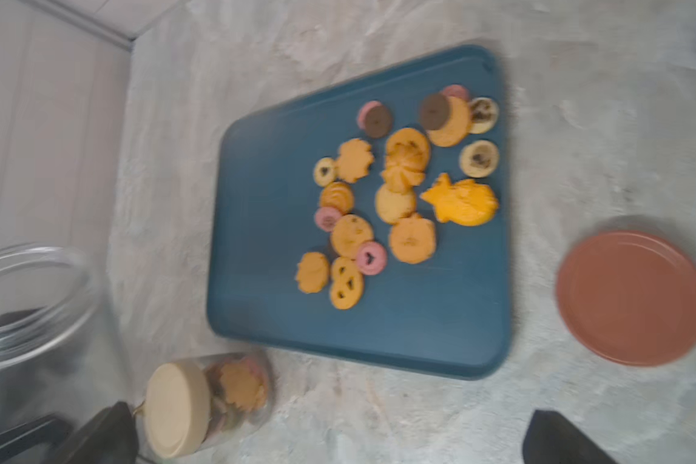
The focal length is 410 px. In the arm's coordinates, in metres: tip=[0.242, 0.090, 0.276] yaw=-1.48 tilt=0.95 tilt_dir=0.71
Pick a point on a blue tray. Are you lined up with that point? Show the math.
Blue tray: at (428, 320)
Where the gripper would land if lowered straight down: (559, 351)
Offset right in the picture ≈ -0.101 m
Offset up in the picture ≈ 0.018 m
Picture right, in the arm's axes = (cos(yaw), sin(yaw)) = (cos(-1.48), sin(-1.48)) = (0.091, -0.996)
Picture up, in the arm's axes = (-sin(yaw), cos(yaw)) = (0.996, 0.091)
Move = offset right × picture right + offset up × picture up = -0.101 × (0.091, -0.996) + 0.018 × (0.996, 0.091) = (0.009, 0.102) m
Target = tip + move = (0.242, 0.090) + (0.009, 0.102) = (0.251, 0.192) m
Distance to move = √(0.009² + 0.102²) = 0.102 m
Lined up (within 0.02 m)? 0.102 ≥ 0.02, so no
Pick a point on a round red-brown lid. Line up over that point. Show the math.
Round red-brown lid: at (631, 287)
Where the gripper would land if lowered straight down: (559, 351)
Offset right in the picture ≈ 0.049 m
Offset up in the picture ≈ 0.042 m
Picture right, in the arm's axes = (cos(yaw), sin(yaw)) = (cos(-1.48), sin(-1.48)) = (0.091, -0.996)
Picture up, in the arm's axes = (-sin(yaw), cos(yaw)) = (0.996, 0.091)
Move = offset right × picture right + offset up × picture up = 0.049 × (0.091, -0.996) + 0.042 × (0.996, 0.091) = (0.046, -0.045) m
Target = tip + move = (0.242, 0.090) + (0.046, -0.045) = (0.288, 0.045) m
Distance to move = √(0.046² + (-0.045)²) = 0.064 m
Lined up before the move (within 0.02 m)? 0.064 ≥ 0.02, so no
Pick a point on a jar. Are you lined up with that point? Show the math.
Jar: at (210, 396)
Where the gripper would land if lowered straight down: (559, 351)
Offset right in the picture ≈ -0.297 m
Offset up in the picture ≈ -0.051 m
Picture right, in the arm's axes = (cos(yaw), sin(yaw)) = (cos(-1.48), sin(-1.48)) = (0.091, -0.996)
Picture up, in the arm's axes = (-sin(yaw), cos(yaw)) = (0.996, 0.091)
Move = offset right × picture right + offset up × picture up = -0.297 × (0.091, -0.996) + (-0.051) × (0.996, 0.091) = (-0.078, 0.291) m
Target = tip + move = (0.242, 0.090) + (-0.078, 0.291) = (0.164, 0.381) m
Distance to move = √((-0.078)² + 0.291²) = 0.301 m
Lined up (within 0.02 m)? 0.301 ≥ 0.02, so no
